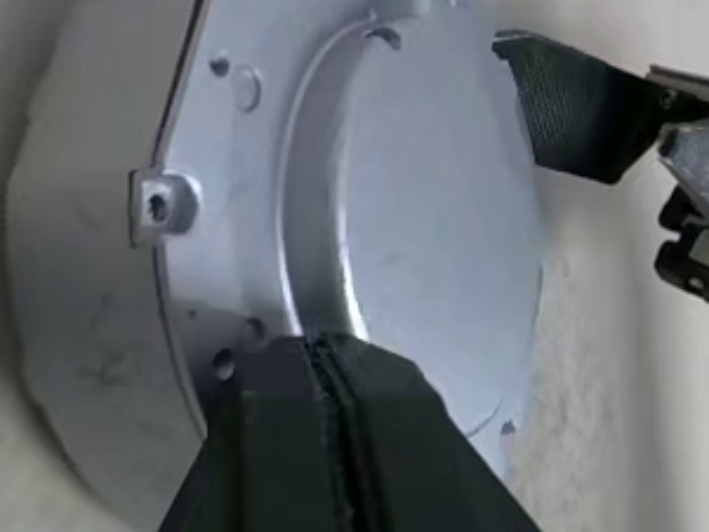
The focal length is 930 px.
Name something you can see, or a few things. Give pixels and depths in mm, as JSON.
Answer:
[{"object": "lid", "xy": [394, 220], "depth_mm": 123}]

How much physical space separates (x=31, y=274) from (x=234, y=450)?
0.047 meters

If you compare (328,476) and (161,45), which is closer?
(328,476)

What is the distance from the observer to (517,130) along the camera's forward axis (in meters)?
0.166

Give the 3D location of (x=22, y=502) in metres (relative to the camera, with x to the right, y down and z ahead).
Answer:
(-0.042, 0.031, 0.113)

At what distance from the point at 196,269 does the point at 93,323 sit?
0.014 meters

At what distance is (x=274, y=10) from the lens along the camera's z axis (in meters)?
0.113

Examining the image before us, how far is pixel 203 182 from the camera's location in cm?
10.0

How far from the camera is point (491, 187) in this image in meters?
0.145

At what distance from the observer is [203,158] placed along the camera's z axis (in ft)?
0.328

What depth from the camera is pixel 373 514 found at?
68 mm

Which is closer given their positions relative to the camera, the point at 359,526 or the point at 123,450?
the point at 359,526

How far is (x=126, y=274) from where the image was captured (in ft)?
0.321

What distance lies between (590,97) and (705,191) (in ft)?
0.242

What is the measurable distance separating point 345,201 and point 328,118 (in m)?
0.010

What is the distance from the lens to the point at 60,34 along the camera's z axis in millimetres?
123

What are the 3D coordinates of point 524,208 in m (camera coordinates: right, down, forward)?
(0.027, -0.009, 0.155)
